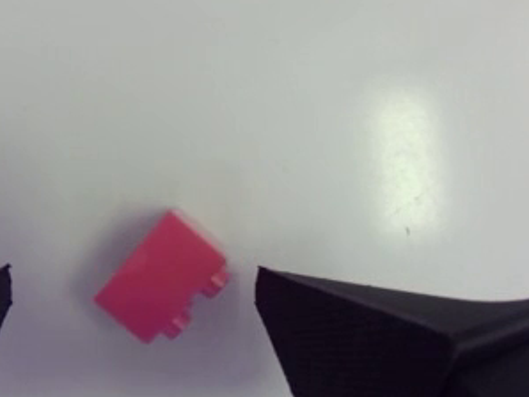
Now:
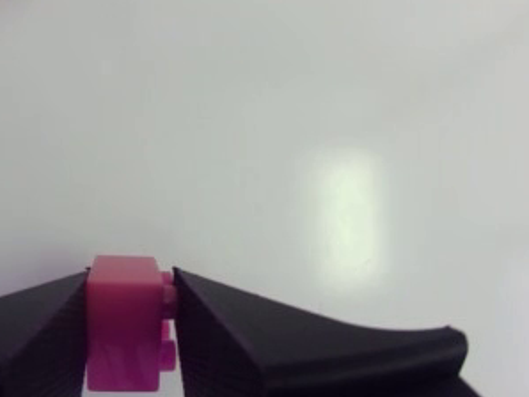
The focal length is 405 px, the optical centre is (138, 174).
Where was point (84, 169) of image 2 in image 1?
[85, 60]
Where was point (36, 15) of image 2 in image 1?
out of view
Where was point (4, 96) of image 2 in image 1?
out of view
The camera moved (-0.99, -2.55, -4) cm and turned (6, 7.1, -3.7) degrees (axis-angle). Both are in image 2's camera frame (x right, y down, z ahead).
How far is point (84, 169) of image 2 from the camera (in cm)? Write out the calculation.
Match in image 1: (85, 60)
Lens distortion: small
Corrected for the turn = (85, 60) rotated by (-6, -7.1, 3.7) degrees = (41, 98)
Parallax in y = 98 - 169 = -71 px
Pixels from centre = 98 - 174 = -76 px
Depth = (focal length × move down - pixels from centre × move ahead) / parallax = (405 × (-2.55) - (-76) × (-4)) / (-71) = (-1032.75 - 304) / (-71) = -1336.75 / (-71) = 18.8 cm
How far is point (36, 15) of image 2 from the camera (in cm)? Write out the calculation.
Match in image 1: out of view, so can't triangulate
Estimated depth ≈ 19.5 cm
